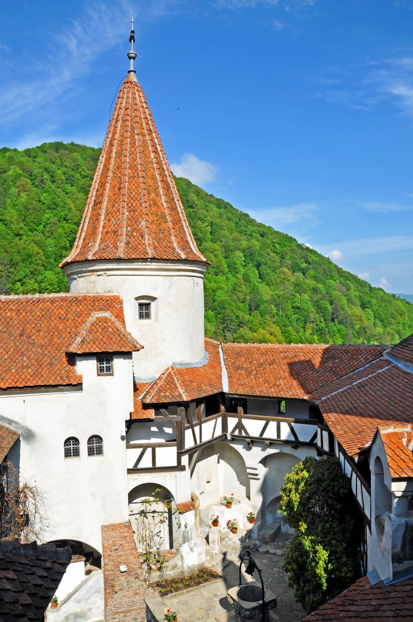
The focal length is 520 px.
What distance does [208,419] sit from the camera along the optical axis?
1988 centimetres

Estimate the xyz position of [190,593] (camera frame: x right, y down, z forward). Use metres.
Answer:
(-0.53, 9.32, 17.22)

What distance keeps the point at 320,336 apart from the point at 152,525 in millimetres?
60955

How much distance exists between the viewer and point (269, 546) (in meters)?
19.7

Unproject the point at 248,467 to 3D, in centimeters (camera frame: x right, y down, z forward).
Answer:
(166, 624, 2084)

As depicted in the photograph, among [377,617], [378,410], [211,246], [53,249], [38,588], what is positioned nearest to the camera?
[38,588]

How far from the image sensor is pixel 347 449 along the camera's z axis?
1160cm

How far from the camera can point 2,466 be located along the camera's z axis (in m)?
14.7

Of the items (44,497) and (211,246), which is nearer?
(44,497)

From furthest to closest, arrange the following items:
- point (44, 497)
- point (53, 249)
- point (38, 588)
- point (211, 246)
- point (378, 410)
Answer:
1. point (211, 246)
2. point (53, 249)
3. point (44, 497)
4. point (378, 410)
5. point (38, 588)

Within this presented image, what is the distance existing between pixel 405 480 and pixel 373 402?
17.0 ft

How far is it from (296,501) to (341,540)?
1790mm

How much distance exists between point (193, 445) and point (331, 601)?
10354 millimetres

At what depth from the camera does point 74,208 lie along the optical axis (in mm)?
54406

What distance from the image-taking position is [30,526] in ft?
50.8

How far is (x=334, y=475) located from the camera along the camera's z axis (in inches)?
539

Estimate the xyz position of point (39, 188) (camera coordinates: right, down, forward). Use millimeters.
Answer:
(-19004, -13899, 59312)

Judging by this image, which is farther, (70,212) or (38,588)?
(70,212)

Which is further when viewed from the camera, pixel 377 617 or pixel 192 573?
pixel 192 573

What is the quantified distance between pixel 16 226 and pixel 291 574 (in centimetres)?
4722

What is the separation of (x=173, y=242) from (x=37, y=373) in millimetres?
7157

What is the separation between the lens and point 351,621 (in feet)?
25.0

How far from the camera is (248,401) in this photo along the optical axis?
21906 millimetres
